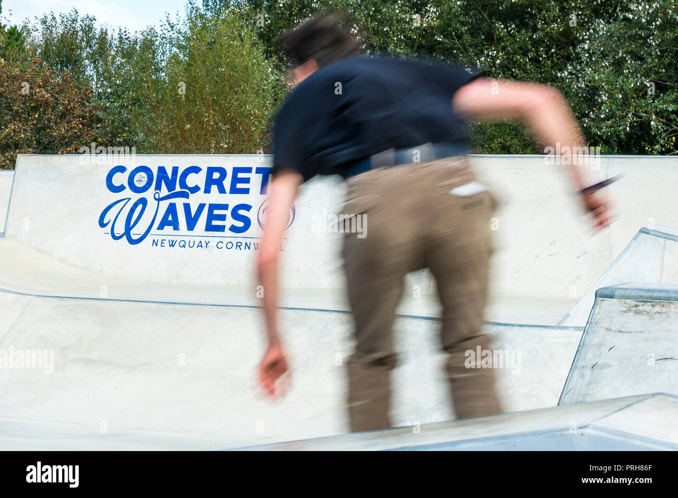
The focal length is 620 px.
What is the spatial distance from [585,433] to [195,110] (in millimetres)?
21059

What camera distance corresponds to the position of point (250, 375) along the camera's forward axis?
535 centimetres

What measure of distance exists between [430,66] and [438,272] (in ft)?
2.32

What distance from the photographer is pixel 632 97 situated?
56.4 ft

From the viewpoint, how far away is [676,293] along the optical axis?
3111 mm

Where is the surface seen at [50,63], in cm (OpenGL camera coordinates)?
(-1796, 1155, -3884)

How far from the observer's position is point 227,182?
9.36 meters

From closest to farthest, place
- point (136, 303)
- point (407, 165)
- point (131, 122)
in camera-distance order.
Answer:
point (407, 165)
point (136, 303)
point (131, 122)

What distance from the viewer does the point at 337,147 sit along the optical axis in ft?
6.53

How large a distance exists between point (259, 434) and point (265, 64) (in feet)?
61.8

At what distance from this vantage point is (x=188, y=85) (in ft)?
69.5

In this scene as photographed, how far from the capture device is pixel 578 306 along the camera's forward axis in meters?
5.52

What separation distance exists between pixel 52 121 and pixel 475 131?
19058 mm

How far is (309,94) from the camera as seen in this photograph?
1974 millimetres

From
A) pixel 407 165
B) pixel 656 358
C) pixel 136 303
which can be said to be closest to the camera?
pixel 407 165

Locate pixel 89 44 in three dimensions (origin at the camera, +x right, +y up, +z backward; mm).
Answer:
(-15872, 13030, -39781)

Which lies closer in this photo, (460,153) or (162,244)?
(460,153)

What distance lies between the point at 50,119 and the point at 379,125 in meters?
29.9

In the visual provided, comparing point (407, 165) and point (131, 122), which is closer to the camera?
point (407, 165)

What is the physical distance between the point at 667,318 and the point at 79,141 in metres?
29.7

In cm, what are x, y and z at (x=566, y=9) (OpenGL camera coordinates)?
(746, 784, -2045)

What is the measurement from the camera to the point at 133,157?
9.92 m

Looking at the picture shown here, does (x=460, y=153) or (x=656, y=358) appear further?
(x=656, y=358)
